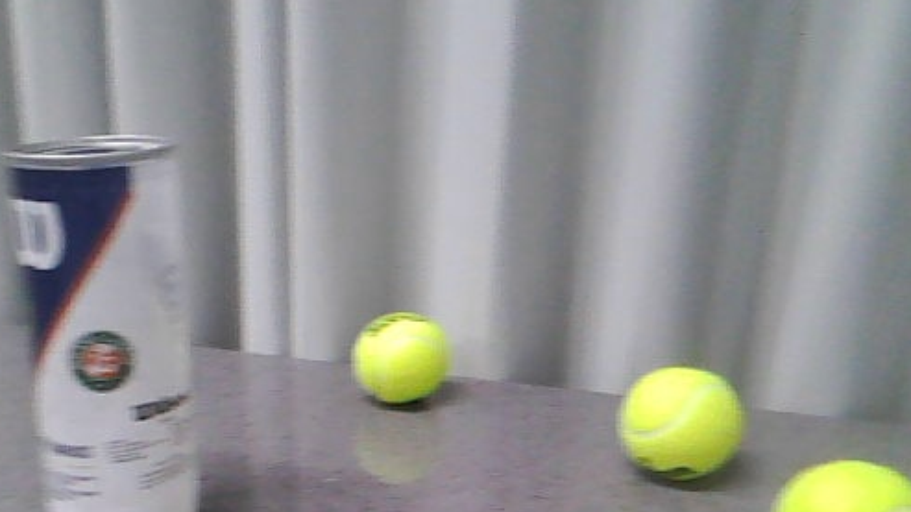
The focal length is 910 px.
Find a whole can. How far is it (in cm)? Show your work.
Pixel: (93, 200)
Opposite edges: (34, 361), (188, 344)
Size in pixels = sqrt((188 - 34)^2 + (361 - 344)^2) = 155 px
Real size: about 7.2 cm
Distance from the camera = focal length * real size / size in pixels = 910 * 7.2 / 155 = 42.3 cm
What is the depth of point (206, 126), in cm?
74.6
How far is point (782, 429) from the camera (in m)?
0.618
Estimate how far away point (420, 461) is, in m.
0.582
